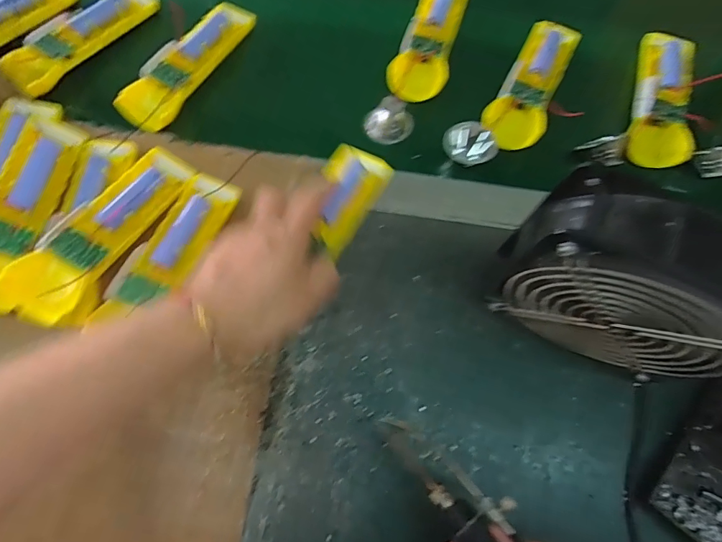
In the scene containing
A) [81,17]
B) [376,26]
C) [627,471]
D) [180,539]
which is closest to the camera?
[180,539]

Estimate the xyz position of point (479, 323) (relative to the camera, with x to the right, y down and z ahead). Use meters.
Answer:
(0.097, 0.043, 0.370)

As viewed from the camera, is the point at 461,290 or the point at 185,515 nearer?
the point at 185,515

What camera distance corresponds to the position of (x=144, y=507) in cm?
30.1

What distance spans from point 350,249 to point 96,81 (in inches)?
12.66

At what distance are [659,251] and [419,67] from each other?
0.271 metres

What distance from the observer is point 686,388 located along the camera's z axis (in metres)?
0.338

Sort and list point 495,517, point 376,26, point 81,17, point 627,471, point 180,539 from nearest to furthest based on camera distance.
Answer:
1. point 495,517
2. point 180,539
3. point 627,471
4. point 81,17
5. point 376,26

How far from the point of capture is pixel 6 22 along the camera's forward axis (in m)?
0.421

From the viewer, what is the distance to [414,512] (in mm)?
309

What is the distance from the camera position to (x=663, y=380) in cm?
34.0

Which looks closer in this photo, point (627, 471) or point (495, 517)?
point (495, 517)

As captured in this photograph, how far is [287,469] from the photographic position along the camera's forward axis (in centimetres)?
32.7

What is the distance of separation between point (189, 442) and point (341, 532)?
0.415 ft

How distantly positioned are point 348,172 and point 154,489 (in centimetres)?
27.1

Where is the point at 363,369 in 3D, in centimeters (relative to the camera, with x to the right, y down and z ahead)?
(0.2, 7.8, 35.4)

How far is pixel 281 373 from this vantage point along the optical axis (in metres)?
0.346

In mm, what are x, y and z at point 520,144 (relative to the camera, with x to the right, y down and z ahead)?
(142, -113, 402)

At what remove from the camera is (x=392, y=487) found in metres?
0.320

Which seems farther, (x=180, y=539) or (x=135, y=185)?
(x=135, y=185)

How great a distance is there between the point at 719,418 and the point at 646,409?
42 mm

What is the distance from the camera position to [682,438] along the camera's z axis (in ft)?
1.097

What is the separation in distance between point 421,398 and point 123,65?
44.7 centimetres
